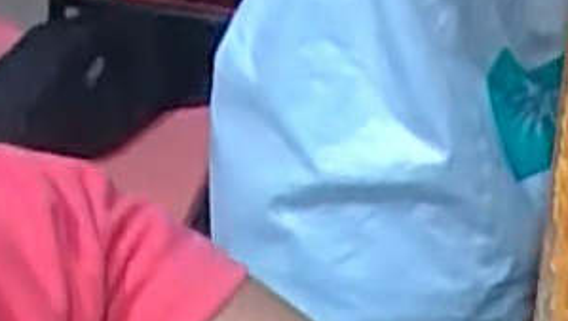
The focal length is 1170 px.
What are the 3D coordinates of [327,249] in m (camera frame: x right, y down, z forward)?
(0.031, 0.063, 0.821)

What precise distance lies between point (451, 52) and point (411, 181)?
9.5 cm

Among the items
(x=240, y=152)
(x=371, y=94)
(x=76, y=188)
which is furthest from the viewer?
(x=240, y=152)

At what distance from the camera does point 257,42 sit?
848mm

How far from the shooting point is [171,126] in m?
1.101

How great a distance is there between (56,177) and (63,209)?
0.62 inches

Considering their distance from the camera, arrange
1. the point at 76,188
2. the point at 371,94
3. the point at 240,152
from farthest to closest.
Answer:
the point at 240,152, the point at 371,94, the point at 76,188

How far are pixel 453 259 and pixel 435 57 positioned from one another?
13.8 cm

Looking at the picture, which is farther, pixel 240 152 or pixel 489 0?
pixel 240 152

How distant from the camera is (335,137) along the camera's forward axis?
2.577 ft

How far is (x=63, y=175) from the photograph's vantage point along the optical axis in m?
0.313

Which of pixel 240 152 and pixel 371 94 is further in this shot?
pixel 240 152

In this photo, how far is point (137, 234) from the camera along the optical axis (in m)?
0.308

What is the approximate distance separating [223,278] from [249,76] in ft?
1.777

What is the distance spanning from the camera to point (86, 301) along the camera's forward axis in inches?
11.15

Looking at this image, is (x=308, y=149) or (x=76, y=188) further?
(x=308, y=149)

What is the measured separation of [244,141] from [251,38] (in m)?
0.077

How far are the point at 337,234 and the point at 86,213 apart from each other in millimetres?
517

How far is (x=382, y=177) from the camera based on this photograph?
777 mm

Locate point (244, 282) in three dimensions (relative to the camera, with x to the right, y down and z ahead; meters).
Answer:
(-0.011, 0.033, 0.316)

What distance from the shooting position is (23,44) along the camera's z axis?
1.208m

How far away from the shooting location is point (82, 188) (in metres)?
0.312

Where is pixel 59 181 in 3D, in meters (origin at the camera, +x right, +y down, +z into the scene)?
(-0.060, 0.006, 0.311)
